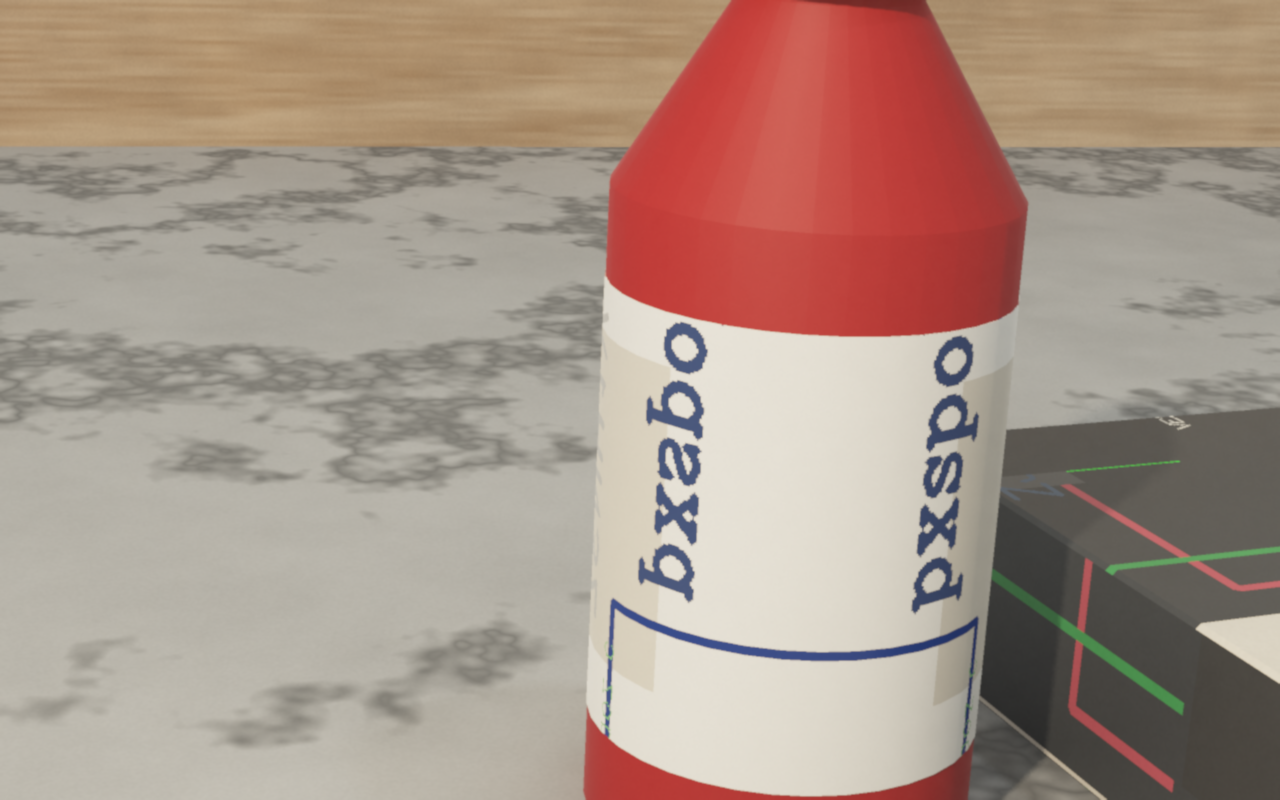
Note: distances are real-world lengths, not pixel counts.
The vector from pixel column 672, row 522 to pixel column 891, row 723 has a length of 4 cm.
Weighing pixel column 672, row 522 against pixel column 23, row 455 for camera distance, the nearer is pixel column 672, row 522.
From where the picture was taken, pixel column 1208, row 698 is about 31 cm away.
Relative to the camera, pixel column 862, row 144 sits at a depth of 28 cm.
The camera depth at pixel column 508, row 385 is 53 cm.
